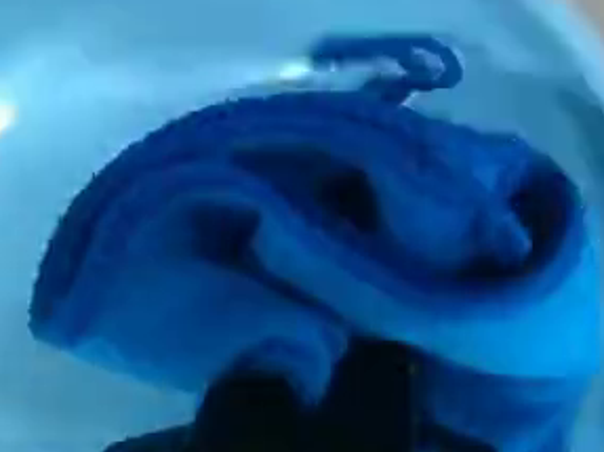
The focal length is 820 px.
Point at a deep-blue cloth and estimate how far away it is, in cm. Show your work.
Location: (276, 226)
Opposite edges: (298, 388), (379, 94)
Span in pixels = sqrt((379 - 298)**2 + (388 - 94)**2) = 305 px
True span ~ 5.3 cm
Depth = focal length * true span / span in pixels = 820 * 5.3 / 305 = 14.2 cm
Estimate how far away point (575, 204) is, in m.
0.147
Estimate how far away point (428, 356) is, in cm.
14.0
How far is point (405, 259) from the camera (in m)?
0.141
